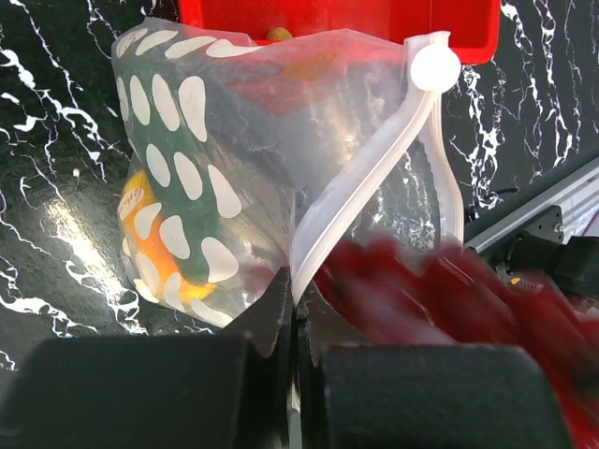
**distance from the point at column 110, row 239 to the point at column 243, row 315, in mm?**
280 millimeters

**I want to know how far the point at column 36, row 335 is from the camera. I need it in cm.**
31.9 centimeters

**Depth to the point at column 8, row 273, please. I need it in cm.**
30.0 centimeters

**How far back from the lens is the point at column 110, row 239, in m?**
0.325 meters

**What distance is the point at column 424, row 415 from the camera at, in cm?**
3.1 centimeters

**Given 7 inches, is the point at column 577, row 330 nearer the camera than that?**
Yes

